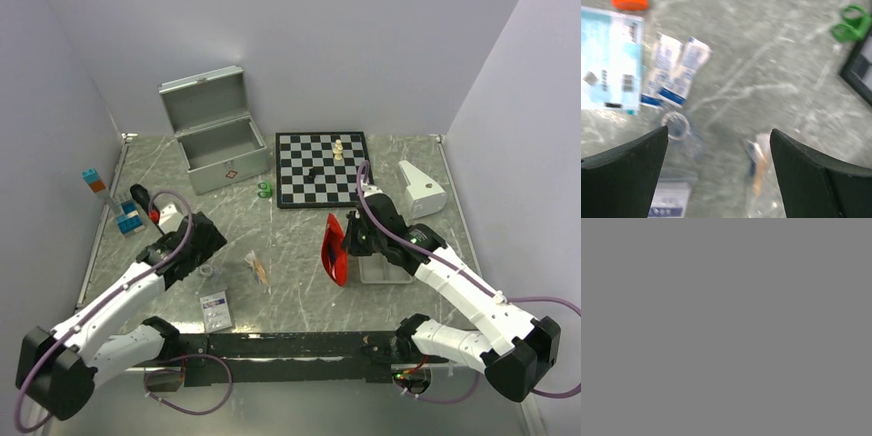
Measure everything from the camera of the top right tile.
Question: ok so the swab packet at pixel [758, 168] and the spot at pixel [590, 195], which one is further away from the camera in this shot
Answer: My answer is the swab packet at pixel [758, 168].

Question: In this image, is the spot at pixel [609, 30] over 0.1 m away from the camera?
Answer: Yep.

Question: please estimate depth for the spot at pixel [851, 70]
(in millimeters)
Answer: 302 mm or so.

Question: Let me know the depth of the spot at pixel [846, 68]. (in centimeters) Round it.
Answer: It's about 30 cm away.

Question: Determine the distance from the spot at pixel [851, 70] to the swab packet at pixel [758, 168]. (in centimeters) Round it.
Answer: 23 cm

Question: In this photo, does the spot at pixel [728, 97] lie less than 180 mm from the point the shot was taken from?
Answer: Nope.

